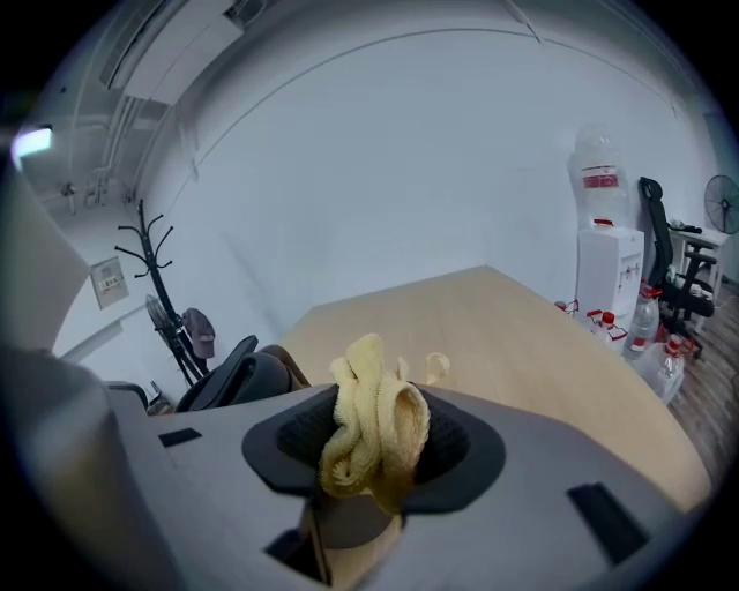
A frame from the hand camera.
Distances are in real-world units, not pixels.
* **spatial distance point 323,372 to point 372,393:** 40.9 centimetres.
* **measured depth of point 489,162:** 61.8 centimetres.
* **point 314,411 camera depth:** 7.6 centimetres.
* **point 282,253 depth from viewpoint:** 101.4 centimetres.
